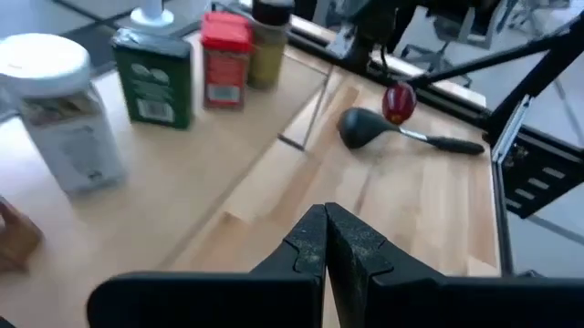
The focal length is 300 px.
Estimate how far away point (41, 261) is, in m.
0.187
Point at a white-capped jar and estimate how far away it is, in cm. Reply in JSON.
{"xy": [46, 63], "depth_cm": 15.9}
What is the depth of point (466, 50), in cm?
308.6
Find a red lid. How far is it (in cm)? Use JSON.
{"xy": [225, 33], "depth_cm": 27.4}
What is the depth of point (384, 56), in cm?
79.1
